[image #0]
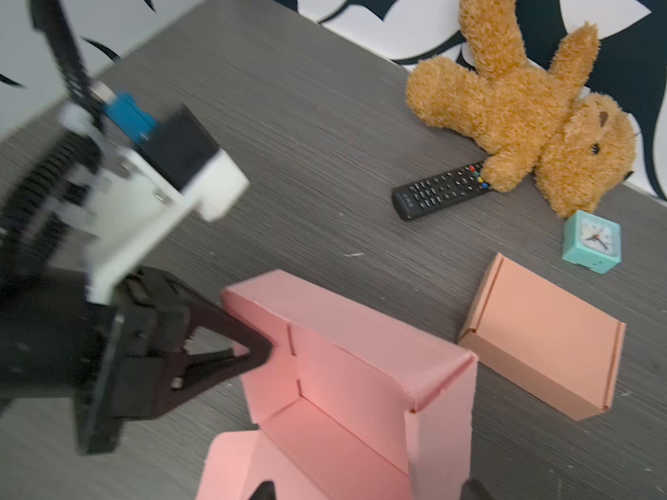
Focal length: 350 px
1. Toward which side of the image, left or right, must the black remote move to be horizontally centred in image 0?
left
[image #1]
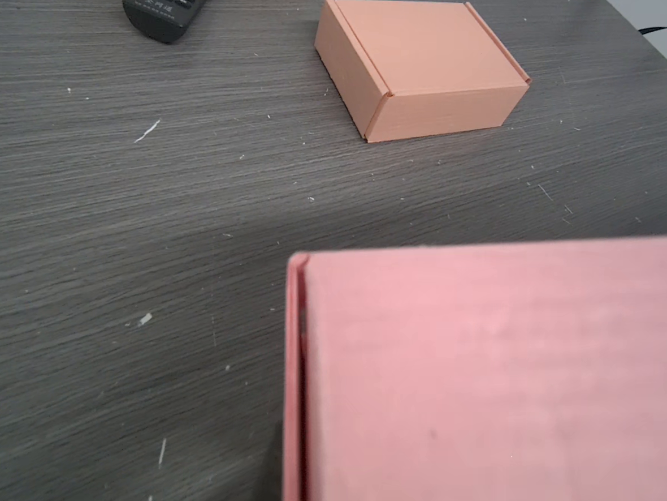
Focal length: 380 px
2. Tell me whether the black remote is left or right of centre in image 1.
left
